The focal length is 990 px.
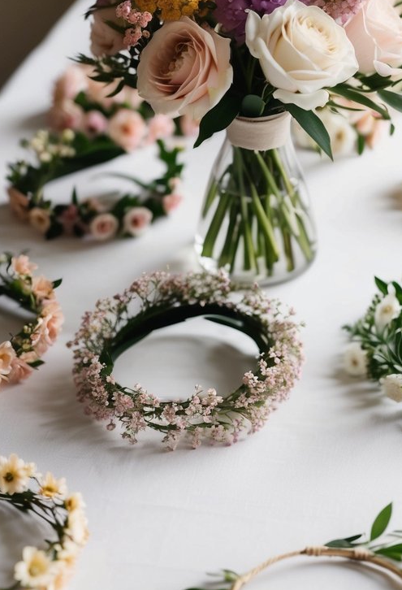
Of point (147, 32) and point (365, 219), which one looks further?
point (365, 219)

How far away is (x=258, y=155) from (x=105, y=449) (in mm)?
364

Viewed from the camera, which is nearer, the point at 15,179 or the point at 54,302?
the point at 54,302

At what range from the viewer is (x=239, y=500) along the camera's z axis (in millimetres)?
898

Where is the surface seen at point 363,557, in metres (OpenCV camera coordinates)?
(0.14, 0.22, 0.83)

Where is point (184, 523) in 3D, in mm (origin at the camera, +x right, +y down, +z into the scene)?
(-14, 201, 880)

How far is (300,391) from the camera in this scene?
102cm

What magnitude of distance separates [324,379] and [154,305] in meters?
0.20

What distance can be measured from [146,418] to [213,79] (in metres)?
0.33

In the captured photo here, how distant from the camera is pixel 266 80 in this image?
3.20 feet

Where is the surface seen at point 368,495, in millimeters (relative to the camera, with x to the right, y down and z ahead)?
(151, 181, 895)

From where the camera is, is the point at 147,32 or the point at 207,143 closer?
the point at 147,32

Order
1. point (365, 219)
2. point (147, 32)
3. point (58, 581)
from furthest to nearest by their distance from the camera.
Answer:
point (365, 219)
point (147, 32)
point (58, 581)

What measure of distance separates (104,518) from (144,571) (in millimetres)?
70

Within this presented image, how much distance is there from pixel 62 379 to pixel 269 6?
438 millimetres

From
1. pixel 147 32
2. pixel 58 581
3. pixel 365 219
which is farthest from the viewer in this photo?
pixel 365 219

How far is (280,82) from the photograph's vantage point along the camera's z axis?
90cm

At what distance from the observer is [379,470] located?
0.92 m

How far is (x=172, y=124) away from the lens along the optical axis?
144cm

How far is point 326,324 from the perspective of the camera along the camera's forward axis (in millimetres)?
1105

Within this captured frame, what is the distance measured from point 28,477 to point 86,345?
17cm

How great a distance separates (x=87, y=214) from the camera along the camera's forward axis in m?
1.25

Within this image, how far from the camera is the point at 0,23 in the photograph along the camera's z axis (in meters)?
3.02
